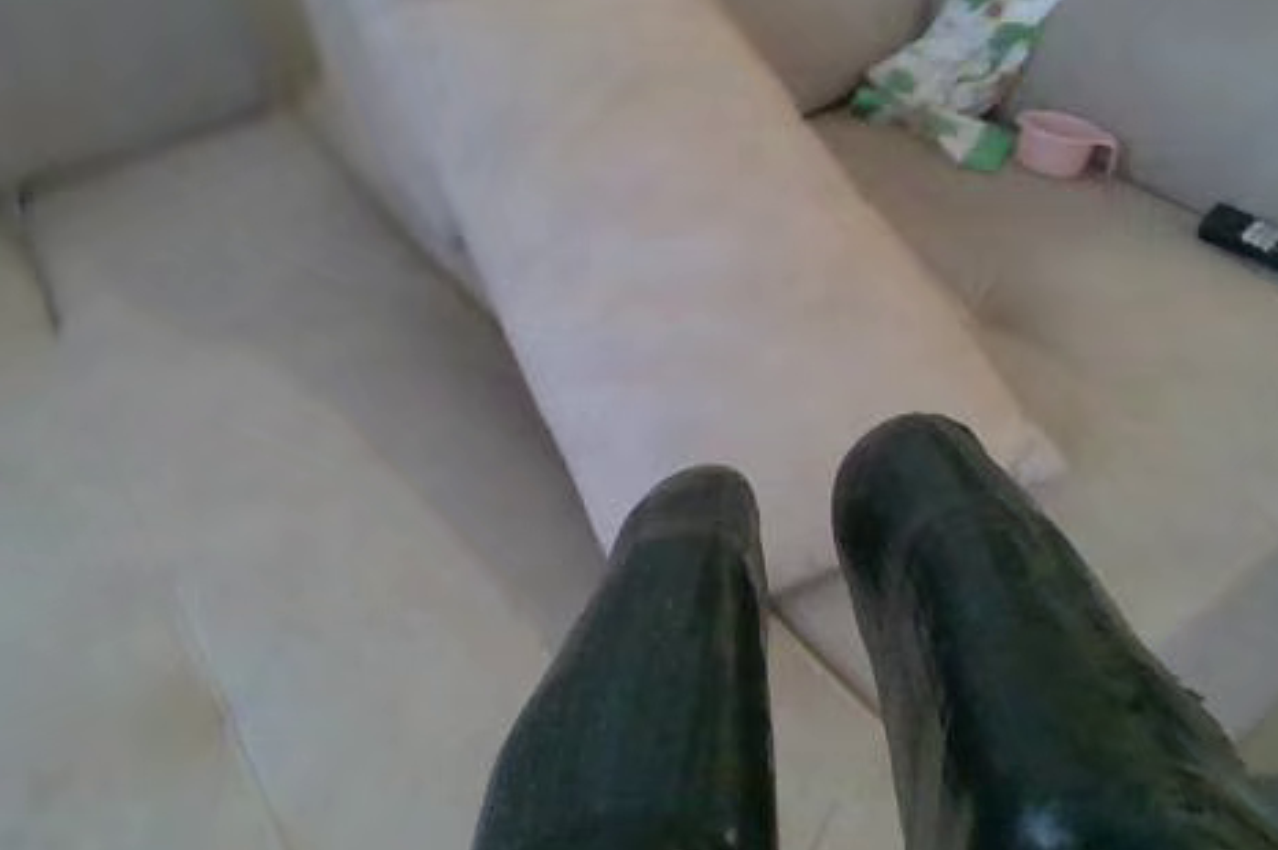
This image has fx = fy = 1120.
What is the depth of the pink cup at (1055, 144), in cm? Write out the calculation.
True size ≈ 9.1 cm
Opposite edges: (1017, 139), (1117, 153)
Size in the image = √((1117 − 1017)² + (153 − 139)²) = 101 px
Distance = focal length × true size / size in the image = 1120 × 9.1 / 101 = 100.9 cm
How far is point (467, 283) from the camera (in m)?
0.92
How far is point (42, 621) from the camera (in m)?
0.65
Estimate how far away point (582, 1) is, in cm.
83.5
